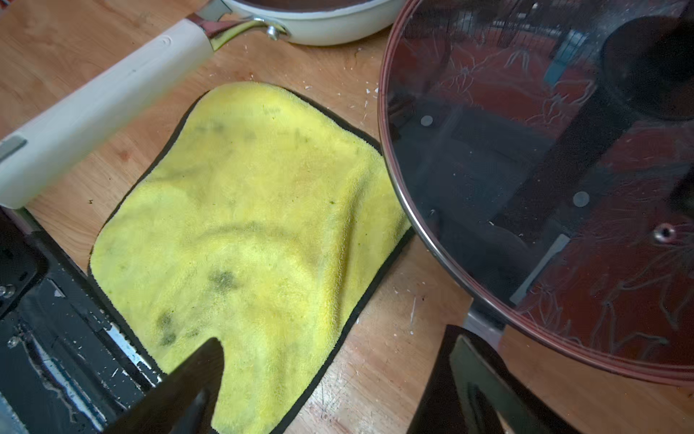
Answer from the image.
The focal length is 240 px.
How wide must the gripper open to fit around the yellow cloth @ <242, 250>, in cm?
27 cm
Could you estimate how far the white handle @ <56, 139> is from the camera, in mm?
158 mm
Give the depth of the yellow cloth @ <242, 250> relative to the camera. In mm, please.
250 mm
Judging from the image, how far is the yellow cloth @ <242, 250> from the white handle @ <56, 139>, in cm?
15 cm
